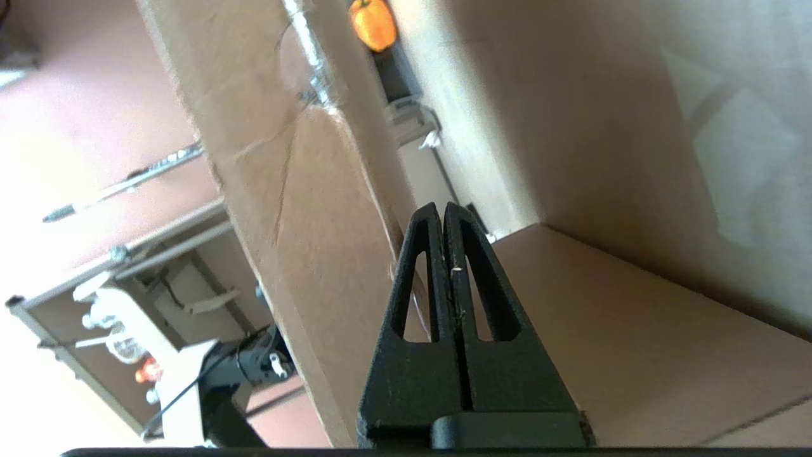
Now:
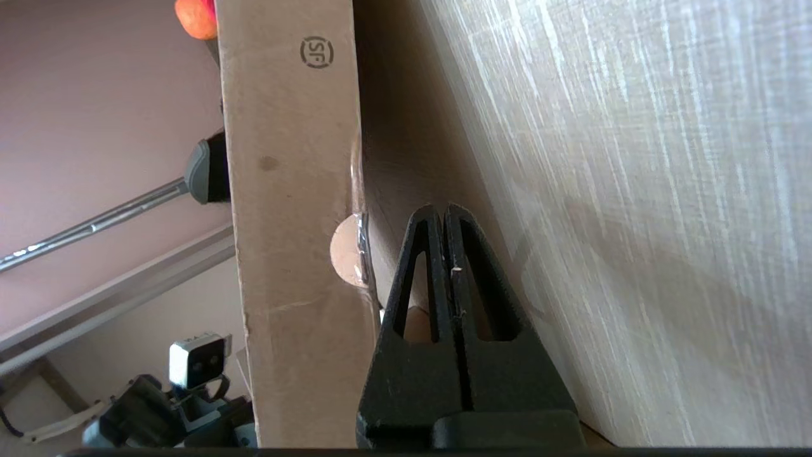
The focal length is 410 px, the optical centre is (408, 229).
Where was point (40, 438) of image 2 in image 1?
[195, 311]
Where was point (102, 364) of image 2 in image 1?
[235, 259]
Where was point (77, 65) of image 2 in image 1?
out of view
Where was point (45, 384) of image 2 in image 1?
[195, 269]
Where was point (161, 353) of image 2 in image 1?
hidden
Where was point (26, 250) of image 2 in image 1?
[177, 155]
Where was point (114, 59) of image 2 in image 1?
out of view
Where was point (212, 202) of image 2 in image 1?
hidden
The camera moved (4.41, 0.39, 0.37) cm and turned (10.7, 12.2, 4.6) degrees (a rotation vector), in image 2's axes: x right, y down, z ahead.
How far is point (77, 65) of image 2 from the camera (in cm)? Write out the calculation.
In image 1: out of view, so can't triangulate
Estimated depth ≈ 91.7 cm
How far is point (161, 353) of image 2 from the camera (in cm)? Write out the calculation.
In image 1: hidden, so can't triangulate
Estimated depth ≈ 103.4 cm
